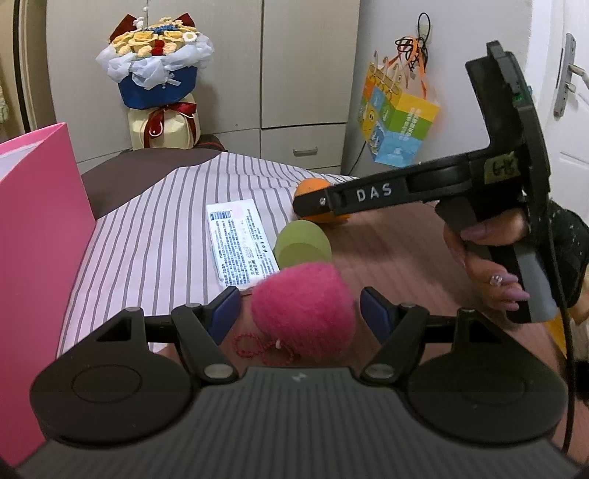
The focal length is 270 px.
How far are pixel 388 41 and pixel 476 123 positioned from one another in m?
0.437

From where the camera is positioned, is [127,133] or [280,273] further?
[127,133]

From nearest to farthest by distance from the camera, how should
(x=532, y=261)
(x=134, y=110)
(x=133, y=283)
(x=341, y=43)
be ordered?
(x=532, y=261)
(x=133, y=283)
(x=134, y=110)
(x=341, y=43)

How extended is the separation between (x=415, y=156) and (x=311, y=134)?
1.434ft

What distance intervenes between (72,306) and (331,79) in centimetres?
96.7

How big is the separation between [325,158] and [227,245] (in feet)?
3.110

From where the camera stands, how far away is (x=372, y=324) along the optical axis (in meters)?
0.120

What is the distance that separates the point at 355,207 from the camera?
162 mm

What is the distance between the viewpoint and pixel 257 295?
0.156m

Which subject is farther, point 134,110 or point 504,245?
point 134,110

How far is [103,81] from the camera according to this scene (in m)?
0.582

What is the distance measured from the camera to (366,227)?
25.8 cm

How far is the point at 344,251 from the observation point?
0.227 m

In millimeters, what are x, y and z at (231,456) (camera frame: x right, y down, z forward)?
(-12, 41, 35)

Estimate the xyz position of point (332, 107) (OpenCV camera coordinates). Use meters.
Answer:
(0.128, -0.441, 0.941)

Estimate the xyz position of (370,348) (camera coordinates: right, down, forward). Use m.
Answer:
(0.046, 0.077, 0.158)

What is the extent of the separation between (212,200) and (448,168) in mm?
211

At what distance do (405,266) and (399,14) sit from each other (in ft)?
2.620

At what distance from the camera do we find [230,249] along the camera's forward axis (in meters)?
0.184

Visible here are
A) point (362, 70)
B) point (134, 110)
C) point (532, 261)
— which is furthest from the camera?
point (362, 70)

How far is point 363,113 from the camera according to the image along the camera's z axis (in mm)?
744

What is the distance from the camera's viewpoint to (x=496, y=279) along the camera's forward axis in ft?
0.472
